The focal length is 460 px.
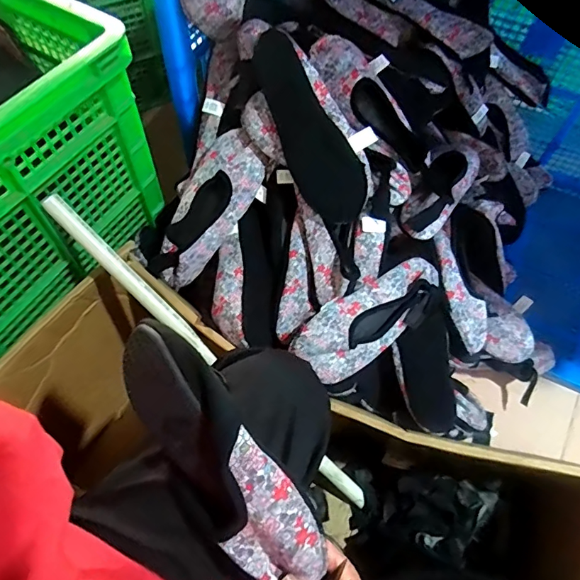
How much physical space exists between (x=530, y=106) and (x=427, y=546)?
2.889ft

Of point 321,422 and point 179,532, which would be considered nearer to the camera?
point 179,532

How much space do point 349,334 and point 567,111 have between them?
0.809 m

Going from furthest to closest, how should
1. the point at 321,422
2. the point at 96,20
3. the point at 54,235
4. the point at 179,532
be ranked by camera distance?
the point at 54,235
the point at 96,20
the point at 321,422
the point at 179,532

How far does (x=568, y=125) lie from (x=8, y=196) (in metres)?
1.111

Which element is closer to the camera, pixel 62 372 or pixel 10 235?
pixel 10 235

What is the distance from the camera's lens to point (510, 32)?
0.934 meters

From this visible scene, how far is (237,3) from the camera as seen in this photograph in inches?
25.57

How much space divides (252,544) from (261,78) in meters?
0.569

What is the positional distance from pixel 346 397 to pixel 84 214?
0.467m

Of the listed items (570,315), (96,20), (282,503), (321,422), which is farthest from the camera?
(570,315)

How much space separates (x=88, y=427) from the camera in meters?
0.790

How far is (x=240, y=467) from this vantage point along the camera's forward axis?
327mm

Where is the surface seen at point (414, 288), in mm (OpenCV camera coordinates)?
(175, -2, 653)

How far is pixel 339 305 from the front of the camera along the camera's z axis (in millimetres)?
633

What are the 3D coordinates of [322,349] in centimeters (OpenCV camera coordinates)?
(4.3, 7.8, 61.2)

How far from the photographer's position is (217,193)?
2.239ft

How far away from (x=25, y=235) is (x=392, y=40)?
27.03 inches

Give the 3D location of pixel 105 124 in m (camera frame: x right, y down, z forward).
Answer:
(-0.242, -0.217, 0.607)

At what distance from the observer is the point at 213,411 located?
0.328 m

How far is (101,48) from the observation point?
536 mm

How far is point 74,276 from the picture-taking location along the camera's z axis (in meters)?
0.688

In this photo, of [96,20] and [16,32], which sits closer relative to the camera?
[96,20]
